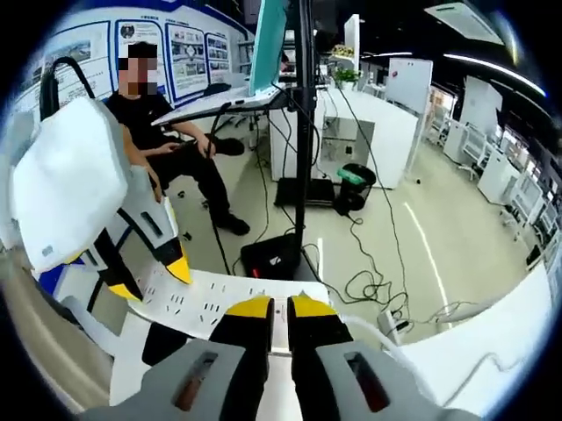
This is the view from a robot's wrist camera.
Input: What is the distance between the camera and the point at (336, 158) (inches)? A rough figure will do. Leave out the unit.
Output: 76
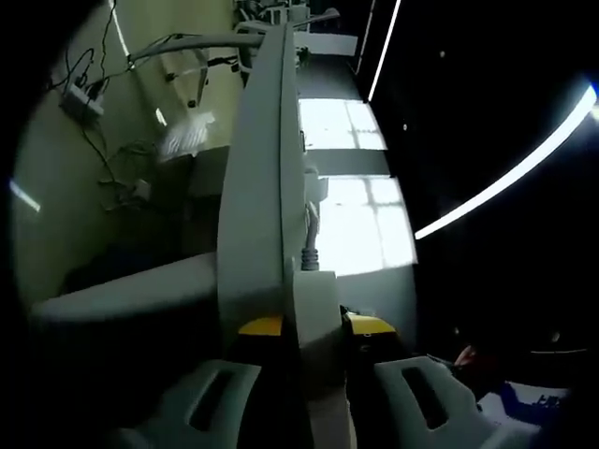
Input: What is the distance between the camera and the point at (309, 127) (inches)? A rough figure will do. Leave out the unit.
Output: 141
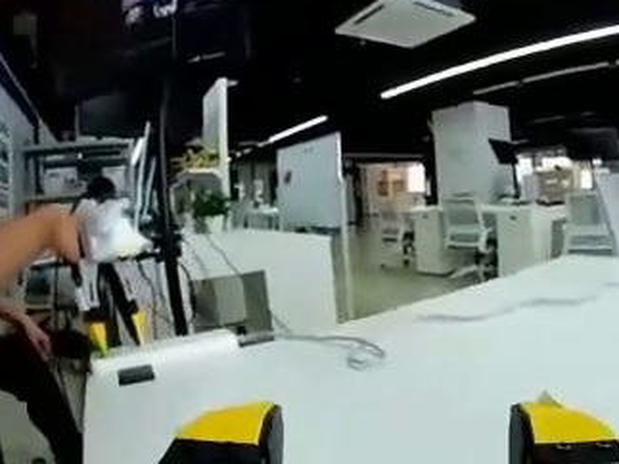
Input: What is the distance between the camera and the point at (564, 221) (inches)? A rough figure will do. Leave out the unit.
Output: 132
